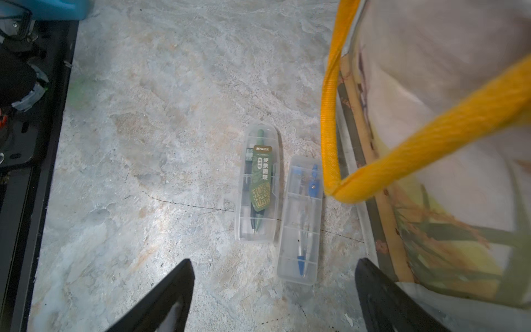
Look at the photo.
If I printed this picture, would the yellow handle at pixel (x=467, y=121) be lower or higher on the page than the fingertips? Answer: Higher
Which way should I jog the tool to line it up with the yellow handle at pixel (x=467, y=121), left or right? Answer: Right
